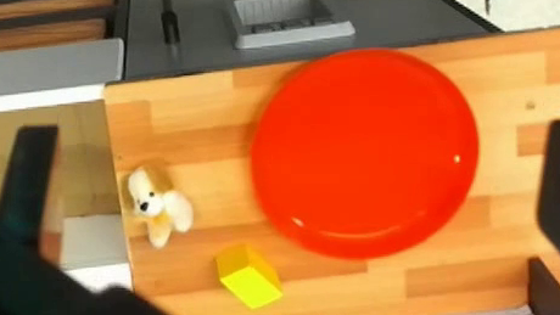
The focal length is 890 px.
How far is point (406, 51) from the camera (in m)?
0.707
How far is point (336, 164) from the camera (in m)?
0.718
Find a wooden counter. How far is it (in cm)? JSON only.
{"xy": [508, 71], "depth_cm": 70.7}
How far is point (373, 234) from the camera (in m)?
0.733
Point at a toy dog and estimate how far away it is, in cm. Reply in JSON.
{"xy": [158, 203], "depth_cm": 70.8}
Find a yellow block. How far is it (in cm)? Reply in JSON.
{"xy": [247, 277], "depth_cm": 71.4}
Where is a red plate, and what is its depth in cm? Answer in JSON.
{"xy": [365, 156], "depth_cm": 71.5}
